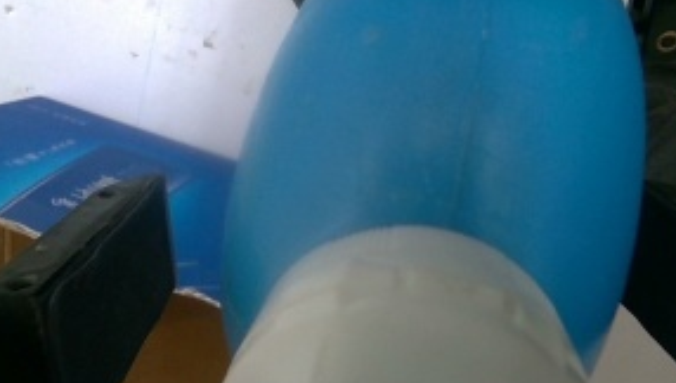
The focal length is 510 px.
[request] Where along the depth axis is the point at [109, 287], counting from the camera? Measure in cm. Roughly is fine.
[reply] 7 centimetres
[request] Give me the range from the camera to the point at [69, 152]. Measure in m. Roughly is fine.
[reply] 0.32 metres
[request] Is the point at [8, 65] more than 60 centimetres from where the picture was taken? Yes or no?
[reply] no
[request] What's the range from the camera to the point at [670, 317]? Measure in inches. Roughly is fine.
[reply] 3 inches
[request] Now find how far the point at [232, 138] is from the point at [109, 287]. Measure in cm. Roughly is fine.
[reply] 32 centimetres
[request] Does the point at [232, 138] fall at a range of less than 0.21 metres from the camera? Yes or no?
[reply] no
